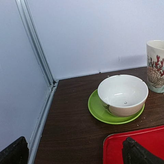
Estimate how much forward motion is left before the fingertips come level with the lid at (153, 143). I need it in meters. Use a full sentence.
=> Depth-wise, along the approach, the lid at (153, 143) lies in front of the fingers by 0.049 m.
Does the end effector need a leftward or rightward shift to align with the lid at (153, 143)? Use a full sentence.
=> To reach the lid at (153, 143), the hand has to go right.
